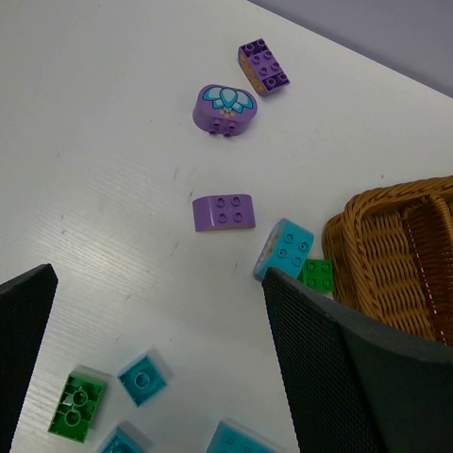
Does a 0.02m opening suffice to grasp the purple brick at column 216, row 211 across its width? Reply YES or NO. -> NO.
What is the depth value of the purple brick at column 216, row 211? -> Its depth is about 0.360m.
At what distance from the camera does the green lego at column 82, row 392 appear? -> That's 0.315m.
